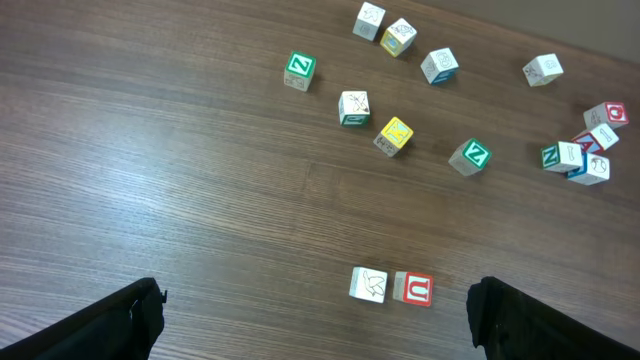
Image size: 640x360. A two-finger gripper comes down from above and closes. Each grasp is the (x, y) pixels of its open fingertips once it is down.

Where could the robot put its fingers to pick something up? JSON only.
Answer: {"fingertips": [[374, 127], [406, 154]]}

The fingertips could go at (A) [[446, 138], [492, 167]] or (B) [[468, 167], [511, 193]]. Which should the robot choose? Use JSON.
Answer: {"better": "A", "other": "finger_hits_object"}

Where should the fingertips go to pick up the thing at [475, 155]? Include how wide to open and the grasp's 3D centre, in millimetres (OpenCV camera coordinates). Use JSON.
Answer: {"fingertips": [[448, 145], [482, 173]], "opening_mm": 55, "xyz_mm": [181, -27, 402]}

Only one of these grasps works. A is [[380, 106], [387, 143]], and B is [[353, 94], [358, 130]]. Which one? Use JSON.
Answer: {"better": "B", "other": "misses"}

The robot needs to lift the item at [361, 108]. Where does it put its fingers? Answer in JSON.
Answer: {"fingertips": [[330, 112], [371, 111]]}

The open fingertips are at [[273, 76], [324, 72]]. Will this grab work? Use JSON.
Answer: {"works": true}

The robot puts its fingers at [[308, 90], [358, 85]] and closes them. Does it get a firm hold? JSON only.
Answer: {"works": false, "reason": "finger_hits_object"}

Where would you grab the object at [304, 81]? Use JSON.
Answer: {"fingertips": [[280, 67], [320, 83]]}

